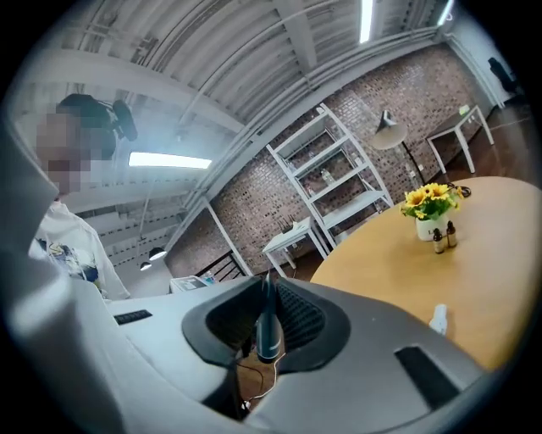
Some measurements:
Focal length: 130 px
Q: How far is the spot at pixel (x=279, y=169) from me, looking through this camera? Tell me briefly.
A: That's 8.2 ft.
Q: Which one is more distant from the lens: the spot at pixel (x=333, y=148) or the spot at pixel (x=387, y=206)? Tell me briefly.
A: That's the spot at pixel (x=387, y=206).
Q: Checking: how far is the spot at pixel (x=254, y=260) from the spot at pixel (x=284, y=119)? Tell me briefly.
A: My estimate is 10.8 ft.
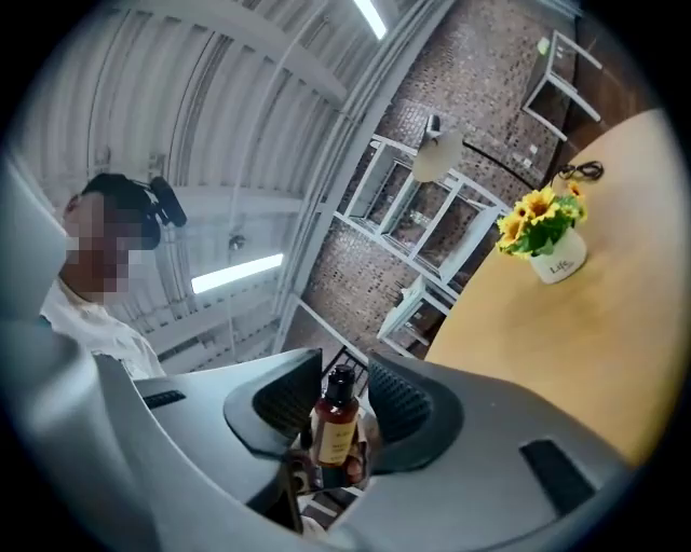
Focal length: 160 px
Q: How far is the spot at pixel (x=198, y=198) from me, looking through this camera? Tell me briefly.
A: That's 3.7 ft.
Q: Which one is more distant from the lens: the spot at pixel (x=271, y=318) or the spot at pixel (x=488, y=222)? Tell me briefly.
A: That's the spot at pixel (x=271, y=318).
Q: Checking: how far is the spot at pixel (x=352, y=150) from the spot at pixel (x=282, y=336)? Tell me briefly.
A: My estimate is 16.2 ft.
